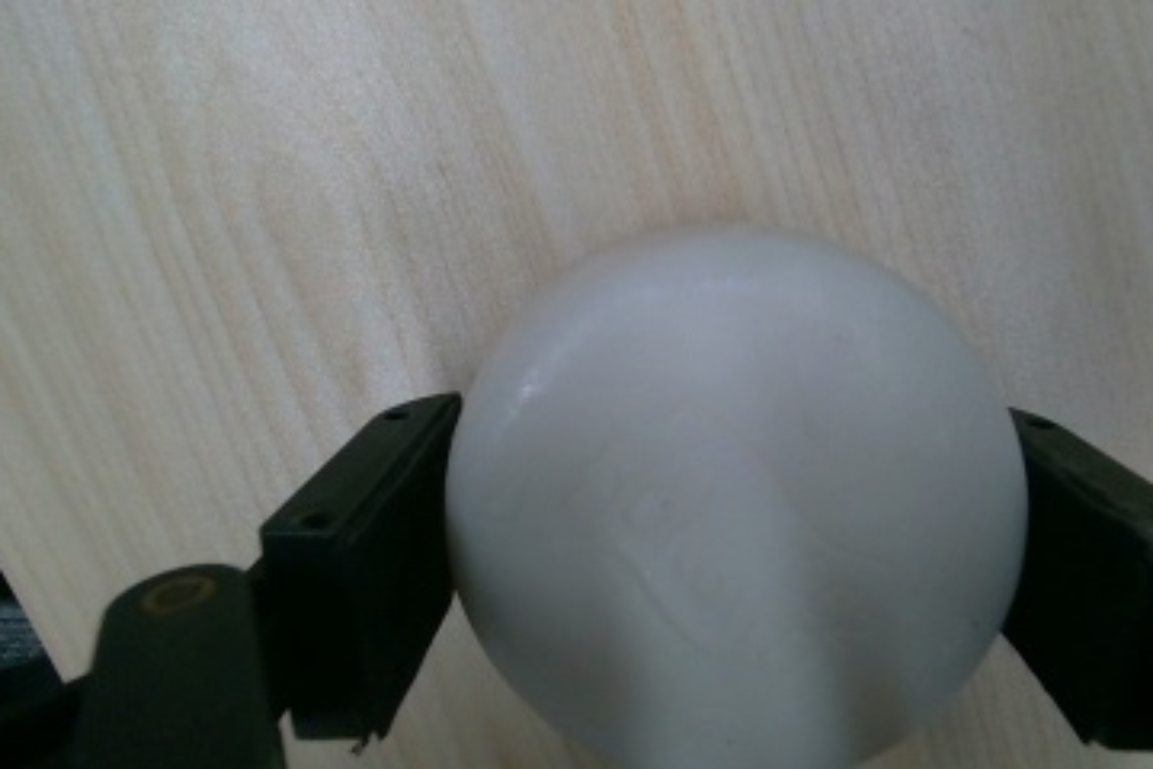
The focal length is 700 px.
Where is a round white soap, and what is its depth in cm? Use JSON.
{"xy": [738, 469], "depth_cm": 6.4}
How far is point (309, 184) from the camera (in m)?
0.102
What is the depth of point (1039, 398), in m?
0.106
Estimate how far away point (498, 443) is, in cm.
6.6
